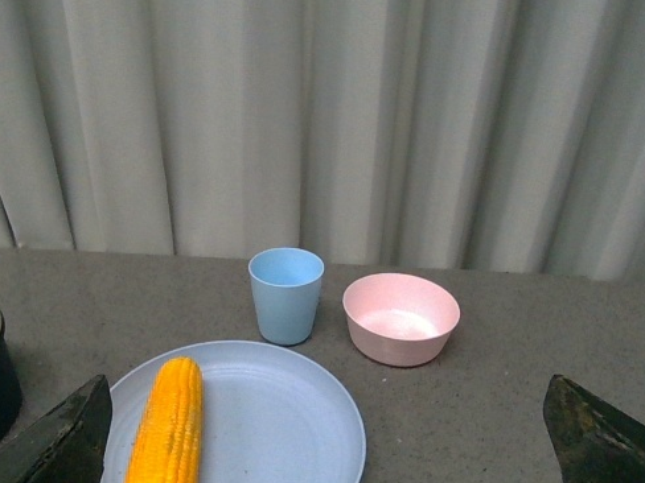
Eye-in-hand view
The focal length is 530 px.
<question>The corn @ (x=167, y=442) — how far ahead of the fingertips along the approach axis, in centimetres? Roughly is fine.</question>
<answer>The corn @ (x=167, y=442): 19 centimetres.</answer>
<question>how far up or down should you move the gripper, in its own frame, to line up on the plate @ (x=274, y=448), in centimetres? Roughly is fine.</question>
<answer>Move the gripper 28 centimetres down.</answer>
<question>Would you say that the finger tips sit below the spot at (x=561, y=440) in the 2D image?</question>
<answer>No.</answer>
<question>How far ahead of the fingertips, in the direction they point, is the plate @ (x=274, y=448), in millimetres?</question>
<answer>About 230 millimetres along the axis.</answer>
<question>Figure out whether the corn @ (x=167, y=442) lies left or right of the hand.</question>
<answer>Pretty sure it's left.</answer>
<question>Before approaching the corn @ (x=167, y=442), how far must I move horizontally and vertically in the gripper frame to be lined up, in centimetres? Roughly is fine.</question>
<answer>Go 9 centimetres left and 23 centimetres down.</answer>
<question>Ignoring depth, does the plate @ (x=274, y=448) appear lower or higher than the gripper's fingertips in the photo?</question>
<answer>In the photo, the plate @ (x=274, y=448) appears lower than the gripper's fingertips.</answer>
